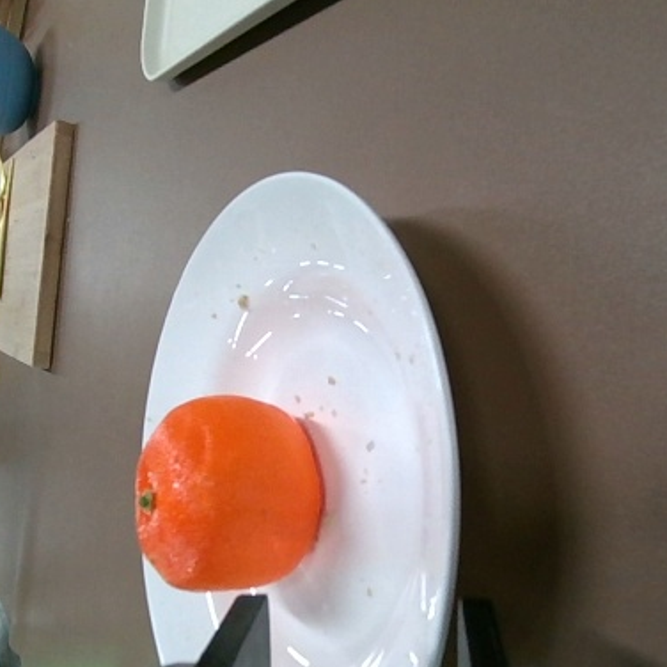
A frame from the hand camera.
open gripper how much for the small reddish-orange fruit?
~66 mm
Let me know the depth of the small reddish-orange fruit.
~228 mm
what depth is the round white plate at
~238 mm
